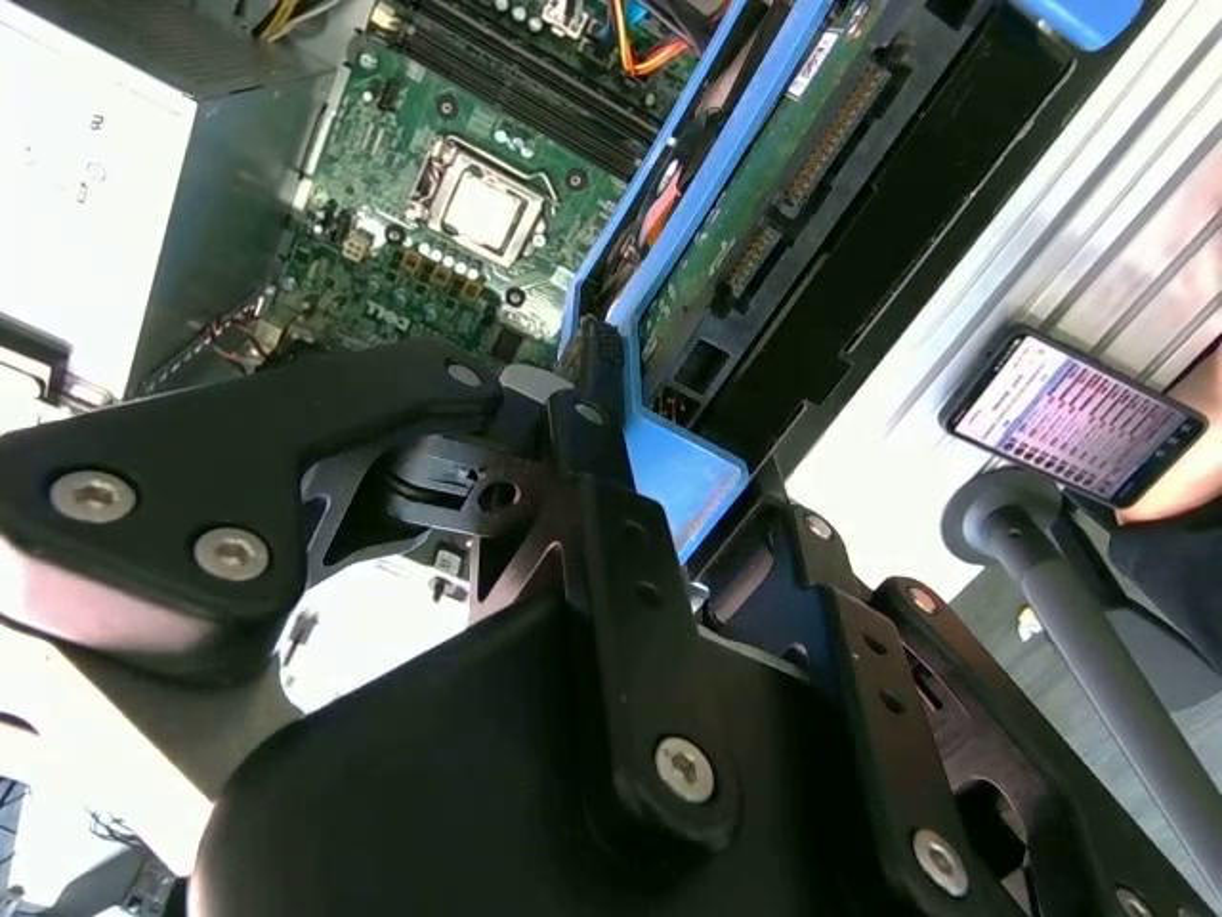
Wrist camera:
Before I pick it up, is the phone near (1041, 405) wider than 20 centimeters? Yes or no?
no
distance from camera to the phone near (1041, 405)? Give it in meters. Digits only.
0.474
